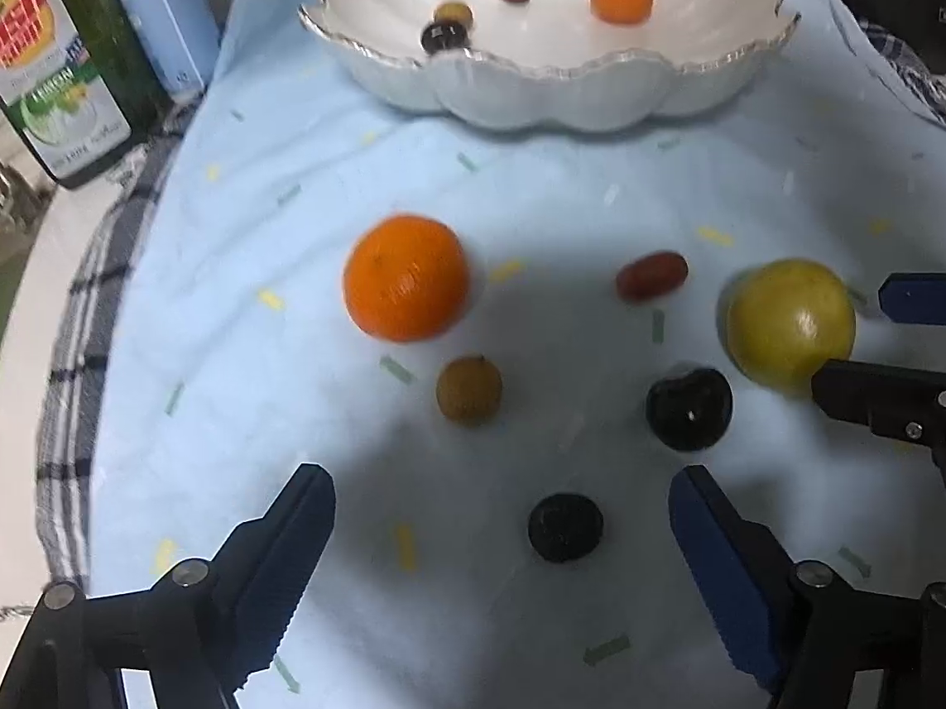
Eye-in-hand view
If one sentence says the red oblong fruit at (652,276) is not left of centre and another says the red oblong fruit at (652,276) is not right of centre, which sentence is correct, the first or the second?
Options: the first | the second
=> the first
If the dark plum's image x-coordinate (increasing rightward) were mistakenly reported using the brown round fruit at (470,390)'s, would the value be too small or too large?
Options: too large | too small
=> too small
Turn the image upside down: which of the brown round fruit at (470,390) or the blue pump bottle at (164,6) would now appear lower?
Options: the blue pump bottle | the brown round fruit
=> the blue pump bottle
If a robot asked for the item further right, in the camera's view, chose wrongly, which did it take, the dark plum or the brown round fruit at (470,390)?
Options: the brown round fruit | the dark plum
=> the brown round fruit
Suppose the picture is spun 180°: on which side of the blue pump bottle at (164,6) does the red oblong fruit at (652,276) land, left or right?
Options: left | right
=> left
